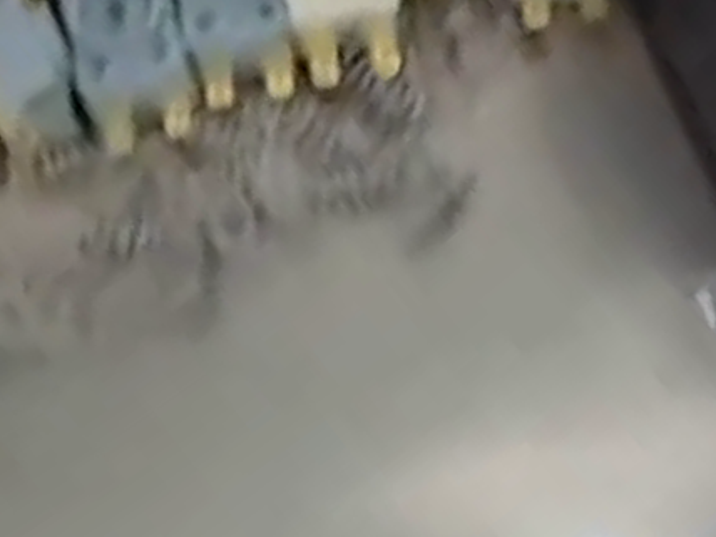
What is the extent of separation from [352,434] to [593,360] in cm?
9.1

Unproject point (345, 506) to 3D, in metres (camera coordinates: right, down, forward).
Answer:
(-0.004, 0.084, 0.444)

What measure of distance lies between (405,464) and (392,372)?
0.033m

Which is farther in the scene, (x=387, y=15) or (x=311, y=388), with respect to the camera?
(x=311, y=388)

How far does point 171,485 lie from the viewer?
42.7cm

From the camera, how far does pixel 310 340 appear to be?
45.2cm

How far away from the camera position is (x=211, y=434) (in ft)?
1.435

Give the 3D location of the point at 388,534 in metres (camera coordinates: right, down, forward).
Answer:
(0.011, 0.094, 0.444)

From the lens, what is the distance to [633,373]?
45.1 cm

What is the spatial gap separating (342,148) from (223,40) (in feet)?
0.130

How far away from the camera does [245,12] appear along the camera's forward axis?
31.5 cm

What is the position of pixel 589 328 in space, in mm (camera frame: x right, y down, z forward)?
(83, 22, 452)

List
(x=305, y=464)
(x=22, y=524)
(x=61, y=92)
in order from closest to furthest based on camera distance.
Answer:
(x=61, y=92)
(x=22, y=524)
(x=305, y=464)

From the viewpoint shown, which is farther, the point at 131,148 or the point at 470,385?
the point at 470,385

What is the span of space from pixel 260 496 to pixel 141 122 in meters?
0.171

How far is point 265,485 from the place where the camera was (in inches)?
17.30

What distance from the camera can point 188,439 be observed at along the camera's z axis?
433 millimetres

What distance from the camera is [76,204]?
1.032ft

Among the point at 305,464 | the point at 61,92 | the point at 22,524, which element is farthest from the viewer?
the point at 305,464

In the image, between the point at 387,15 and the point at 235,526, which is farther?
the point at 235,526

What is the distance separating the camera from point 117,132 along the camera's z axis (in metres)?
0.311

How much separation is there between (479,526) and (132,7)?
229 mm

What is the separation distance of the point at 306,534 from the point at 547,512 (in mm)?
87
